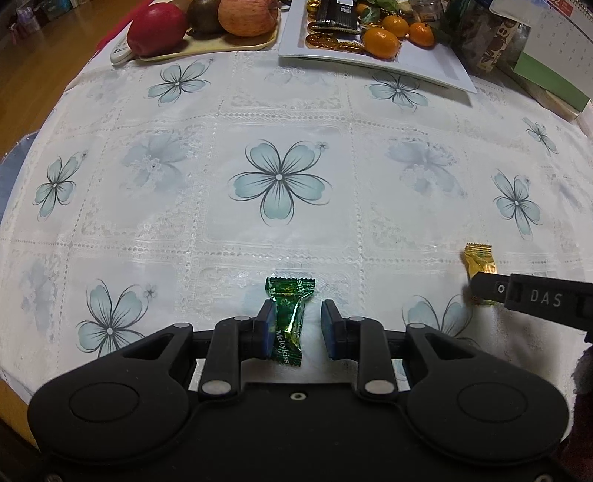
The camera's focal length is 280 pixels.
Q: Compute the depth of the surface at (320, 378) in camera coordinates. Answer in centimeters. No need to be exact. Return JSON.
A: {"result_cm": 17}
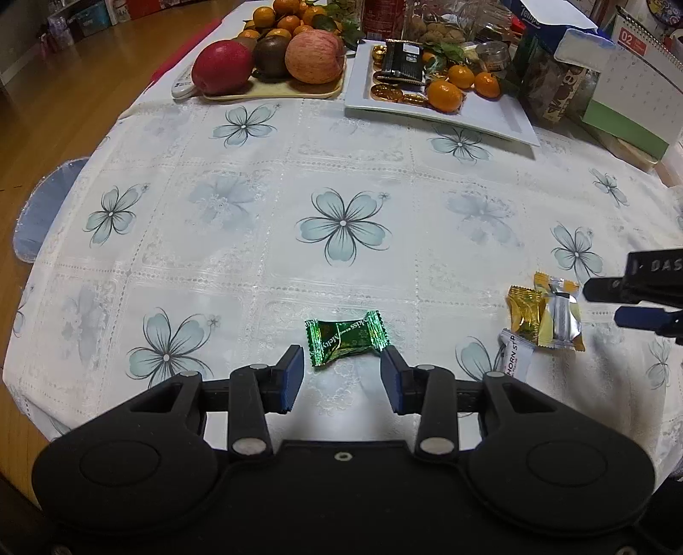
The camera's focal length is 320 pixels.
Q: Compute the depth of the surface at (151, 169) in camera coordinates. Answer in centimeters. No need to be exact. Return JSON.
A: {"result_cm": 30}
